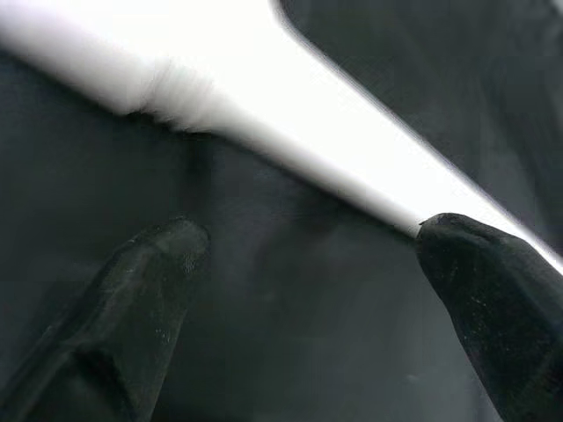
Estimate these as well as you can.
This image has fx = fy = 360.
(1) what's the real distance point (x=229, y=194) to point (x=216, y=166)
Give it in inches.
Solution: 0.4in
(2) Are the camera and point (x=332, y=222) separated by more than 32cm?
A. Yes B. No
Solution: B
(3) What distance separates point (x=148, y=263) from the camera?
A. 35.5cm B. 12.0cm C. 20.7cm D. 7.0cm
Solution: D
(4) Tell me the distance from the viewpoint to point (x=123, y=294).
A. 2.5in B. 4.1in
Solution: A
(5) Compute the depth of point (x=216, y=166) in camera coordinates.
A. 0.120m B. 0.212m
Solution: A
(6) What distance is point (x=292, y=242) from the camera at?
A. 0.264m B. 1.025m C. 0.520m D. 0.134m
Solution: D
